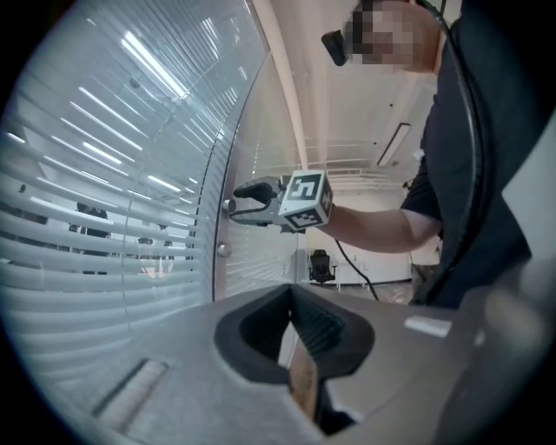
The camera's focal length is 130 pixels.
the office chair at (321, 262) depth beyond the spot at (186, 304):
273 cm
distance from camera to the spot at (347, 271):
304 cm
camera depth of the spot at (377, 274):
291 cm
